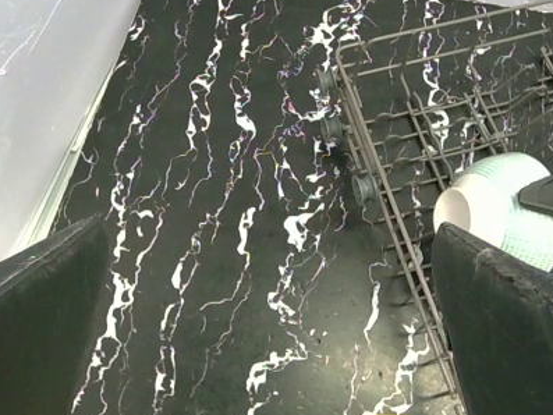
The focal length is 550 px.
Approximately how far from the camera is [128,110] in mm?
635

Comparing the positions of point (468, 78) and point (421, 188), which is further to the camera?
point (468, 78)

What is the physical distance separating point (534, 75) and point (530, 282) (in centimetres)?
62.4

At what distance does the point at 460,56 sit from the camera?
651 millimetres

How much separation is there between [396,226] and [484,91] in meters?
0.204

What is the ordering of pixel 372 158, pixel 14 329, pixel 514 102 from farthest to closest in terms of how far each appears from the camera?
pixel 514 102 → pixel 372 158 → pixel 14 329

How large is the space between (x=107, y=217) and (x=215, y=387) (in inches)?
8.23

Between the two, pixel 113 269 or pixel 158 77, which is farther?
pixel 158 77

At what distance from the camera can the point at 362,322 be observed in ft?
1.775

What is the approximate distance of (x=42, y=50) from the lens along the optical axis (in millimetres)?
550

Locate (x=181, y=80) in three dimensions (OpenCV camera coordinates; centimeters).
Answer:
(-11.4, -15.4, 64.9)

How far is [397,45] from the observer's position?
65.9cm

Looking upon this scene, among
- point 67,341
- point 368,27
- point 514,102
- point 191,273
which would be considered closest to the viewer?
point 67,341

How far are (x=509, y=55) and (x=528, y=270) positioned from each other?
62.4 centimetres

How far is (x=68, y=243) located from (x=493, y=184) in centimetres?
36.5

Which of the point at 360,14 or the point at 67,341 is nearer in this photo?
the point at 67,341

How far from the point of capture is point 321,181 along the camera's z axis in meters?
0.596

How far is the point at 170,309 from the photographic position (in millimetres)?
550

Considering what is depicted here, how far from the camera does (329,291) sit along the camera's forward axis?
55.2cm

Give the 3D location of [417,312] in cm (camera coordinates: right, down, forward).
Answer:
(13.7, 10.2, 54.3)

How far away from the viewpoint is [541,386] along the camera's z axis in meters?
0.090

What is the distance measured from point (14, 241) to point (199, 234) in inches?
7.96

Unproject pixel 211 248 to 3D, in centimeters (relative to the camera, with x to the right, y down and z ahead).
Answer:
(-6.8, 4.2, 57.2)
